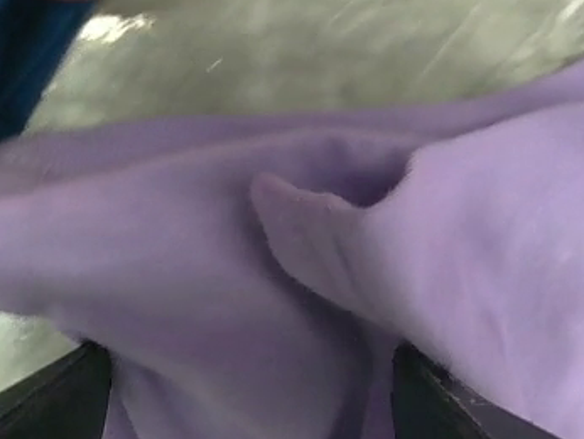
the spot at pixel column 368, row 159 camera depth (cm):
14
the spot at pixel column 157, row 127 z-depth (cm):
14
the spot at pixel column 395, row 215 camera range (cm):
14
the spot at pixel column 368, row 159 ↔ the spot at pixel column 118, row 345 distance (cm):
7
camera depth of the spot at pixel column 181, row 233 (cm):
14
